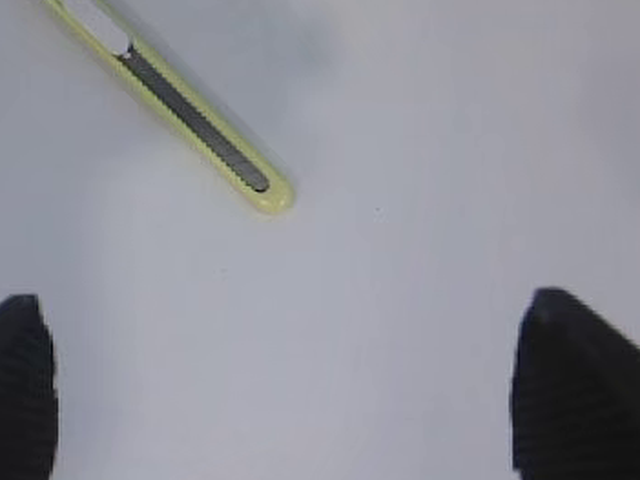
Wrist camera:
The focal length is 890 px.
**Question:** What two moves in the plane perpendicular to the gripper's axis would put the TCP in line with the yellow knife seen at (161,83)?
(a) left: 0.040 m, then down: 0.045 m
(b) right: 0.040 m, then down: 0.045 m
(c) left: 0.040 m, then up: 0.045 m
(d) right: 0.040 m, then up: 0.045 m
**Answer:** a

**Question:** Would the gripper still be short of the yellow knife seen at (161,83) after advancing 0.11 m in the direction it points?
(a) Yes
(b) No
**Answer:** a

